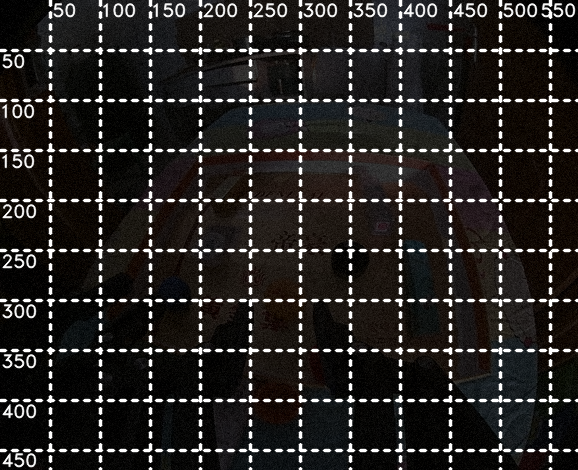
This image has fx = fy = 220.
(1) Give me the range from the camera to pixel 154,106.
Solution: 190.2 cm or so.
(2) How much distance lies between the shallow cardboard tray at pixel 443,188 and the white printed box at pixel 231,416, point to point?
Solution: Close to 27.5 cm.
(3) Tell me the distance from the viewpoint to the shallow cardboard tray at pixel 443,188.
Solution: About 18.5 cm.
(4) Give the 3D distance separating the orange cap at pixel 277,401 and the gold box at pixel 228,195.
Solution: Roughly 19.6 cm.
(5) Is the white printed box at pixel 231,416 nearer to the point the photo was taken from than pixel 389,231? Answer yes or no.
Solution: yes
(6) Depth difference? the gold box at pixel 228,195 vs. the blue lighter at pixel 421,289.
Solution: The gold box at pixel 228,195 is farther by 8.4 cm.
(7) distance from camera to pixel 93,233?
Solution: It's about 22.8 cm away.
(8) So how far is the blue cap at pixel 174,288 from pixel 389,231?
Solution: I get 19.3 cm.
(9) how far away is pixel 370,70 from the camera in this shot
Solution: Roughly 130.1 cm from the viewpoint.
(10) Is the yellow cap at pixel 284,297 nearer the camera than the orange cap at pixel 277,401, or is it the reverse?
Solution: The orange cap is closest.
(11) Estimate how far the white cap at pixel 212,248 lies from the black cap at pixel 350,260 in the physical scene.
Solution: It comes to 11.6 cm.
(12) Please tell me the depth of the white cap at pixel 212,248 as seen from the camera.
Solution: About 18.7 cm from the camera.
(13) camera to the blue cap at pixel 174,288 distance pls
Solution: Close to 17.0 cm.
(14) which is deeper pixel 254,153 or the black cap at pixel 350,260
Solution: Pixel 254,153, by depth.
